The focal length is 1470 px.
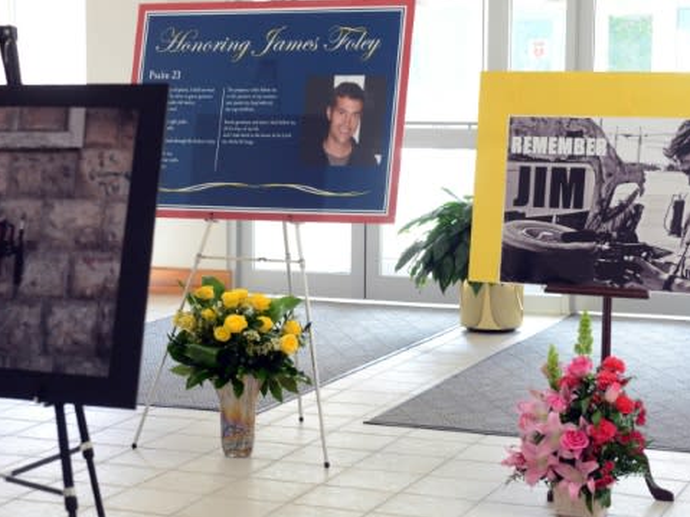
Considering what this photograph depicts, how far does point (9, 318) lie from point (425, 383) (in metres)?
4.17

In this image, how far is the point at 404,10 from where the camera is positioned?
559cm

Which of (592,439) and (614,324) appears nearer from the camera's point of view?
(592,439)

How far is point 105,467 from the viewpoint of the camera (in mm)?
5321

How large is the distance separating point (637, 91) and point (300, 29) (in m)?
1.36

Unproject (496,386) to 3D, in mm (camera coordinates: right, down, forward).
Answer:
(718, 609, 7036)

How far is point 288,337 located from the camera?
5.27m

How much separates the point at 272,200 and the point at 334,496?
4.04 ft

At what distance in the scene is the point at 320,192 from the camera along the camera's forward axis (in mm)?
5541

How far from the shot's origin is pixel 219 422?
19.9 feet

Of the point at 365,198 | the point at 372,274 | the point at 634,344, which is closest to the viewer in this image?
the point at 365,198

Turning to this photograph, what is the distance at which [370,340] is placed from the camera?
8434 mm

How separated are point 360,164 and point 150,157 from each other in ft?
8.12

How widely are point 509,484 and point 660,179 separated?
1170 mm

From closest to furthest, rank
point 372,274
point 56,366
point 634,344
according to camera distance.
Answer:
point 56,366, point 634,344, point 372,274

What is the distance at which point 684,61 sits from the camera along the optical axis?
9.28 meters

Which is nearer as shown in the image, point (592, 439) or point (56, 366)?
point (56, 366)

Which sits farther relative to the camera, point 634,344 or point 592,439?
point 634,344

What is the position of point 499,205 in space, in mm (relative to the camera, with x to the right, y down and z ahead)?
(537, -186, 5162)

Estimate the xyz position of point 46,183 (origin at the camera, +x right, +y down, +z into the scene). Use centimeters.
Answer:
(-65, -16, 317)

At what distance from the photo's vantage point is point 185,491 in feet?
16.4

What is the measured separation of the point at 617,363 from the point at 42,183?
2.23 metres

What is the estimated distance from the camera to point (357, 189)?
550 cm
